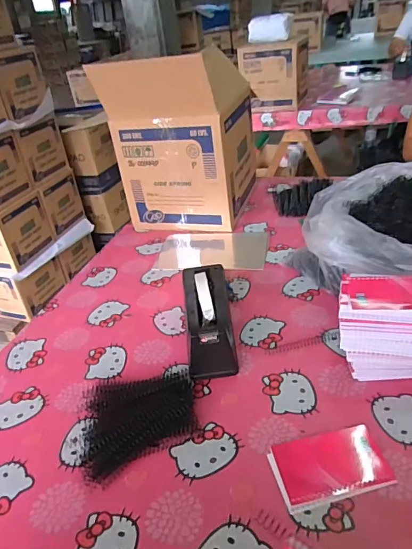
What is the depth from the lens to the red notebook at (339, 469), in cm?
52.0
